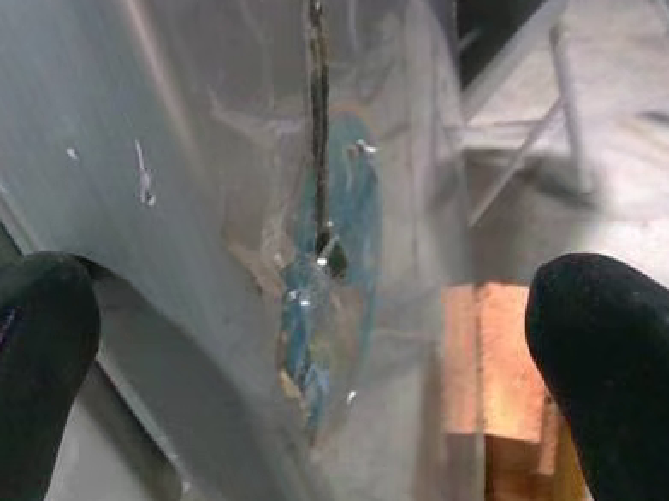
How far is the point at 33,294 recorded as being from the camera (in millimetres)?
80

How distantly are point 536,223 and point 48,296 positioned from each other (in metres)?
1.089

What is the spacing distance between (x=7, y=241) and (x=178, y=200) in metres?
0.025

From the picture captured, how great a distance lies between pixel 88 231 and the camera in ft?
0.299

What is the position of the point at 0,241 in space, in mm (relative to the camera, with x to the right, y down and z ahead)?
(-47, -1, 94)

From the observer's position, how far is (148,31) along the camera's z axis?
84 mm

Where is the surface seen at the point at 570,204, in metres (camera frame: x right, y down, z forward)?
(0.370, -0.073, 1.133)

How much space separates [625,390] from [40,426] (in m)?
0.068

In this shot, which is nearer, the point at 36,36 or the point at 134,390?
the point at 36,36

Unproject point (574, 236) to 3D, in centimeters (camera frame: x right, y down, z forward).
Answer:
(36.0, -2.0, 108.5)

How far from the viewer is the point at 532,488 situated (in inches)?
29.33

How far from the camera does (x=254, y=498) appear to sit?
0.422ft

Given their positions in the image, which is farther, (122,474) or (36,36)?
(122,474)

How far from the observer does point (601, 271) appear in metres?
0.095

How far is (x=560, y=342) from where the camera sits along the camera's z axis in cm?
9.8

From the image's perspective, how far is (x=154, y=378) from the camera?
0.354 ft

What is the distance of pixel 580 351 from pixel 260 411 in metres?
0.053

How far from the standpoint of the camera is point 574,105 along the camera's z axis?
106.7cm
